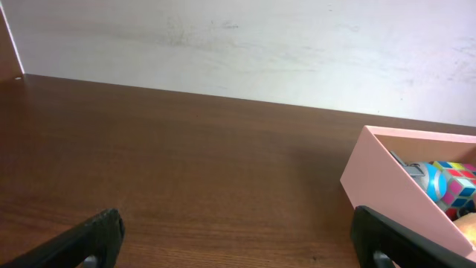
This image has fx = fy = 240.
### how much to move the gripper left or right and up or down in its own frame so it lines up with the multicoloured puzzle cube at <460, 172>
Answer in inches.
Right by 12.1in / down by 4.8in

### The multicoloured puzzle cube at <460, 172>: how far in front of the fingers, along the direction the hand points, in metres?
0.207m

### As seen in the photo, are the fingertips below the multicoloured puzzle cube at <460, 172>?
Yes

